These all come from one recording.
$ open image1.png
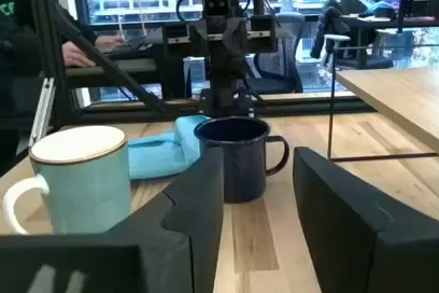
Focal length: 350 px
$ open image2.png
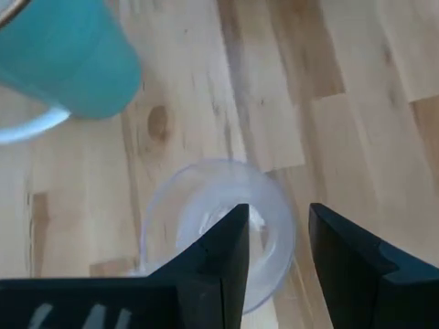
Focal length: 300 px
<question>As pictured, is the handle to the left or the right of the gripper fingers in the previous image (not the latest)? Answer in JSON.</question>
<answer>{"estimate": "left"}</answer>
